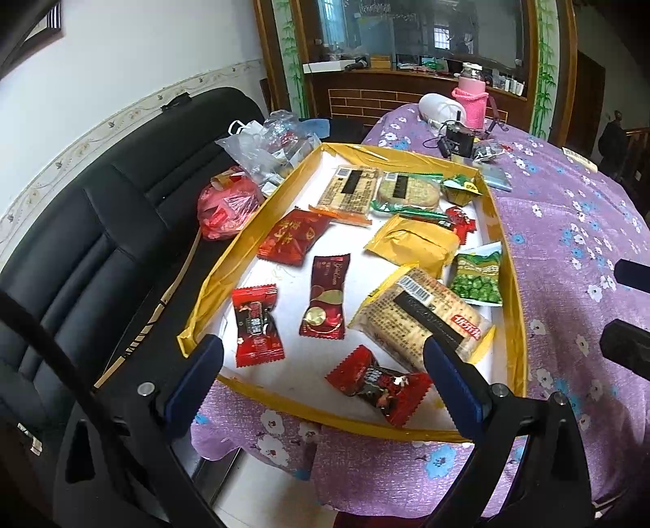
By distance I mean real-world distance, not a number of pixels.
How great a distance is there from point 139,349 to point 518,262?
85.0 centimetres

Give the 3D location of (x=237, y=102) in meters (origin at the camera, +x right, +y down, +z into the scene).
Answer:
(-0.438, -0.852, 1.030)

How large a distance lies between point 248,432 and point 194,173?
1.00 m

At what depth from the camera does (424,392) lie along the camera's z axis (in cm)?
12.6

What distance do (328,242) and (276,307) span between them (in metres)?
0.09

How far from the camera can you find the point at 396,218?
0.788ft

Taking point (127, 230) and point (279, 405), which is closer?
point (279, 405)

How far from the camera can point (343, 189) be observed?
10.96 inches

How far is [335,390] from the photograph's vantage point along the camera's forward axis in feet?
0.50

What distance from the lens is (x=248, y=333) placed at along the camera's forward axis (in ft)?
0.57

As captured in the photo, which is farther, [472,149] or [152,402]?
[472,149]

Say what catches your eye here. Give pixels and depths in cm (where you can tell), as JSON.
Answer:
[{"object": "red bag", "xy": [228, 203], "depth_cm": 74.4}, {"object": "yellow-rimmed tray", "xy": [514, 309], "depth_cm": 14.3}, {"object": "dark red pack", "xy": [327, 303], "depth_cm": 18.8}, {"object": "black sofa", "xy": [102, 228]}, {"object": "yellow pack", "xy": [414, 244], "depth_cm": 20.1}, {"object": "cracker pack", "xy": [423, 321], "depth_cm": 16.2}]

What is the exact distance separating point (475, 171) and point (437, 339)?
28.3 centimetres

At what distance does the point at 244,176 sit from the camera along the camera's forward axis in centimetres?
82.0

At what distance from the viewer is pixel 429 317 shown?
0.16 metres

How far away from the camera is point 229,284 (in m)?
0.20

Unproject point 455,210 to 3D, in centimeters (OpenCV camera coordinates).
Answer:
(15.0, -6.5, 25.0)

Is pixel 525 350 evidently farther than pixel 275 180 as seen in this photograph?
No
